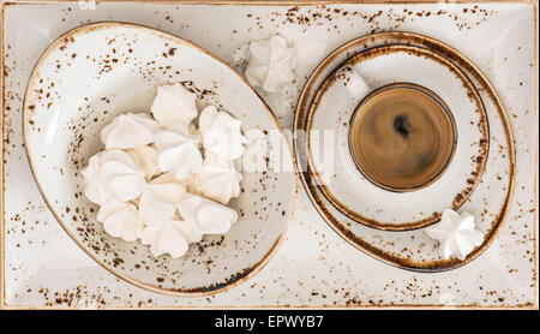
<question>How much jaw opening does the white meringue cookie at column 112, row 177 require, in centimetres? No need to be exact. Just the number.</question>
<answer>3</answer>
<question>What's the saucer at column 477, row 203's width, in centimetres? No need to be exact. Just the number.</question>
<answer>13</answer>
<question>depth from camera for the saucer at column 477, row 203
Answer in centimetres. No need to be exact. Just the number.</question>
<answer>43</answer>
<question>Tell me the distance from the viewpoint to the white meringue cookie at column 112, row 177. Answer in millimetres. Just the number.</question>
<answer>396</answer>
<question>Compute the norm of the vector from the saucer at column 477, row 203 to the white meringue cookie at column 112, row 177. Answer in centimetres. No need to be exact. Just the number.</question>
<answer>22</answer>
